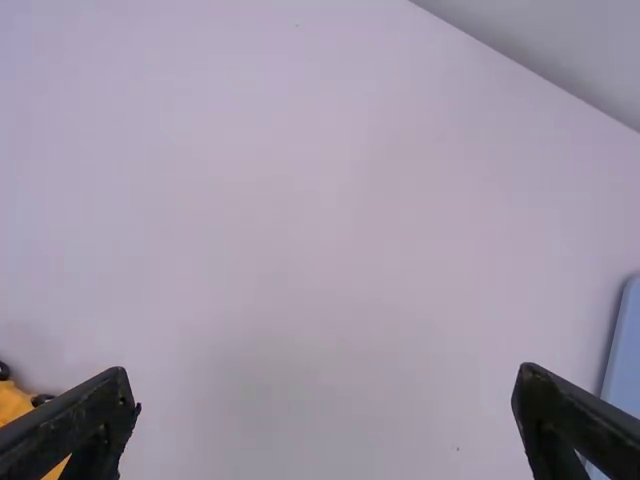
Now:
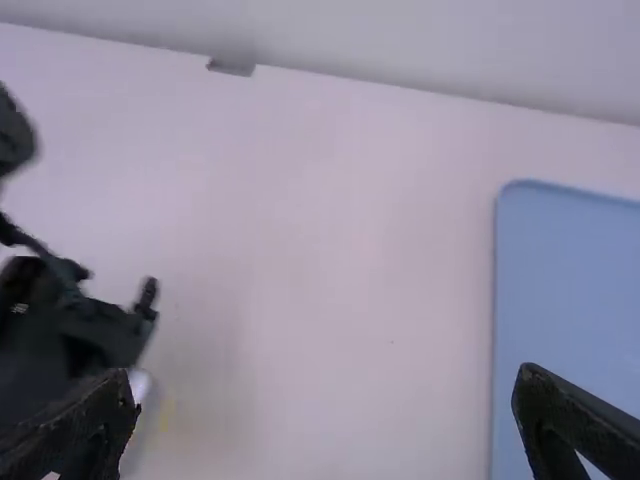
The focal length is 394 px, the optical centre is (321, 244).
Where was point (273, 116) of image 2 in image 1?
[372, 75]
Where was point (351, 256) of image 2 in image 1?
[437, 325]
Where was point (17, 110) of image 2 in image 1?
moved
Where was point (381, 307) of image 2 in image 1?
[459, 405]
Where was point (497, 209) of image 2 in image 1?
[619, 301]
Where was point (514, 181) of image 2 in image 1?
out of view
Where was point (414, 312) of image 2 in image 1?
[495, 420]
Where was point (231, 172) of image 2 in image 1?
[303, 153]
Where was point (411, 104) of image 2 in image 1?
[550, 110]
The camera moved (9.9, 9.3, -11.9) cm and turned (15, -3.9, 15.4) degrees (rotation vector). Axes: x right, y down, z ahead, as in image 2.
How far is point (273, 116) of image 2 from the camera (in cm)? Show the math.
Same point in image 1: (372, 75)
Lens distortion: small
With the camera's turn undone = (372, 75) rotated by (-15, 3.9, -15.4) degrees = (364, 175)
Parallax in x = 364 − 273 = 91 px
Pixels from centre = 364 − 321 = 43 px
Depth = (focal length × move right − pixels from centre × move ahead) ÷ parallax = (394 × 9.9 − 43 × (-11.9)) ÷ 91 = (3900.6 − (-511.7)) ÷ 91 = 4412.3 ÷ 91 = 48.5 cm
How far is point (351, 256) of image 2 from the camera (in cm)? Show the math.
Same point in image 1: (437, 325)
Lens distortion: small
With the camera's turn undone = (437, 325) rotated by (-15, 3.9, -15.4) degrees = (512, 401)
Parallax in x = 512 − 351 = 161 px
Pixels from centre = 512 − 321 = 191 px
Depth = (focal length × move right − pixels from centre × move ahead) ÷ parallax = (394 × 9.9 − 191 × (-11.9)) ÷ 161 = (3900.6 − (-2272.9)) ÷ 161 = 6173.5 ÷ 161 = 38.3 cm
